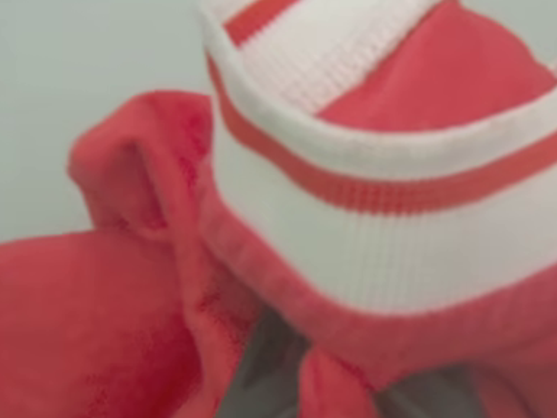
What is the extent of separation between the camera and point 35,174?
20.08 inches

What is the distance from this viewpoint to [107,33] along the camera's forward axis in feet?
1.589

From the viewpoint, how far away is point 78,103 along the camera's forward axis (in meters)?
0.499

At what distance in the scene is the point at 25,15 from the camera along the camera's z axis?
18.36 inches

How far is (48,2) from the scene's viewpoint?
0.466 metres

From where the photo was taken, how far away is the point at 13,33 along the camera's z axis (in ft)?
1.538
